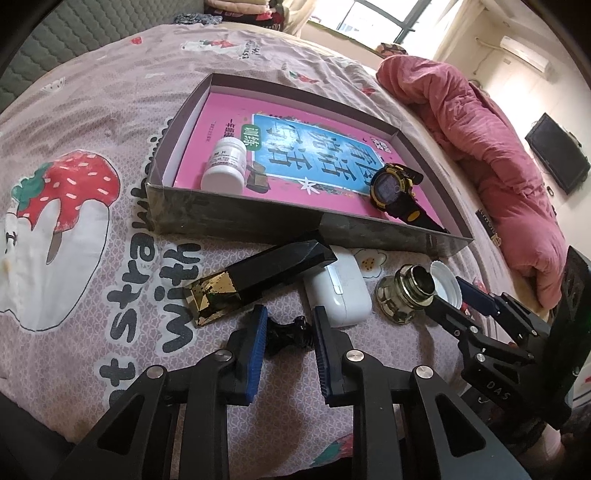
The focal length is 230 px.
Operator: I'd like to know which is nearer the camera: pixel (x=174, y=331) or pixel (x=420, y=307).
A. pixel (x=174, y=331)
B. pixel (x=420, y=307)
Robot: A.
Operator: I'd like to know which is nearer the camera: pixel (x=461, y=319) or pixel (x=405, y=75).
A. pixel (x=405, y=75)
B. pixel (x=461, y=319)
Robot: B.
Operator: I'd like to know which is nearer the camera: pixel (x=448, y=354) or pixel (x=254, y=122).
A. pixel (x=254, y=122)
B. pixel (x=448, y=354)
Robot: B.
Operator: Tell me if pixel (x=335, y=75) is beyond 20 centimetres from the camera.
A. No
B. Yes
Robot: B.
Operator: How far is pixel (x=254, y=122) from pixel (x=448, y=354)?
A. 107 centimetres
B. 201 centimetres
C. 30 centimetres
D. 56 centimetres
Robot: C.
